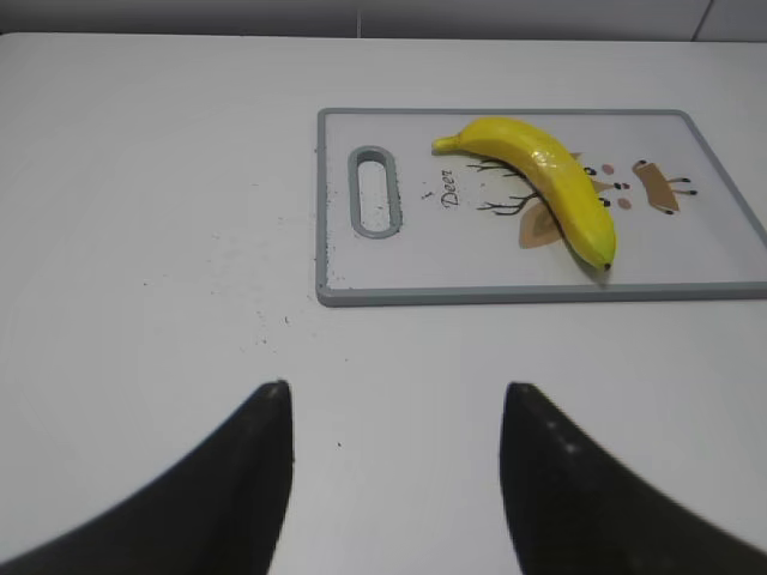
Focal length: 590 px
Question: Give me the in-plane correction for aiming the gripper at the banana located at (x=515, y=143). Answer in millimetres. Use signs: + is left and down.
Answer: (-104, 0)

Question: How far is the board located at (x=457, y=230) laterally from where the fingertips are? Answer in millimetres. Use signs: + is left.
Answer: -52

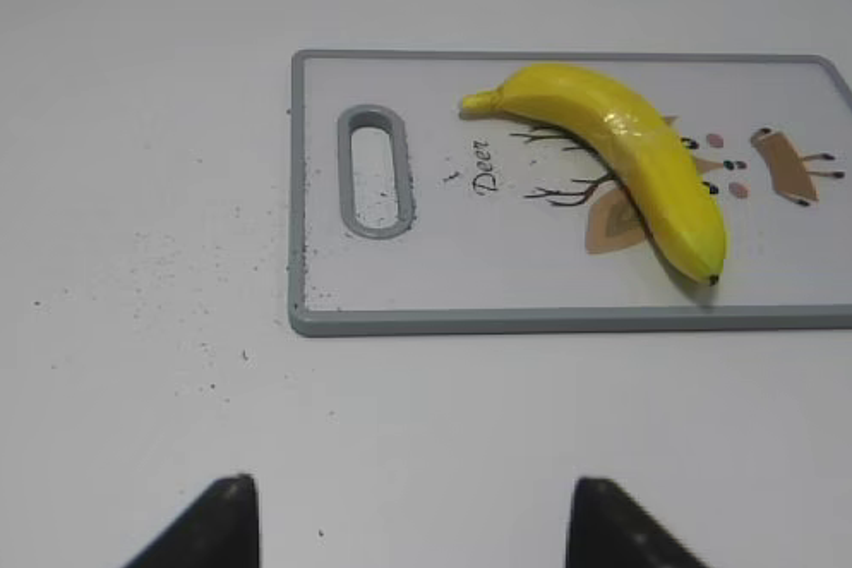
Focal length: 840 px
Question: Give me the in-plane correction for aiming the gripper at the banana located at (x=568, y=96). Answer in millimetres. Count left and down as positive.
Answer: (-93, -21)

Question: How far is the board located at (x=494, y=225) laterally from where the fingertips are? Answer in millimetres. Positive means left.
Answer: -48

